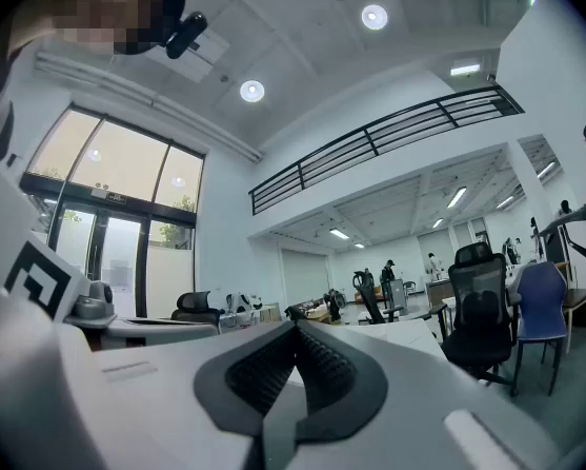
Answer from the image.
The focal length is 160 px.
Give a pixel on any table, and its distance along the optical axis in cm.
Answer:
(406, 338), 59 centimetres
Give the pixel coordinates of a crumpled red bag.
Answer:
not found
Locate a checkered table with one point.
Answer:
no checkered table in this image
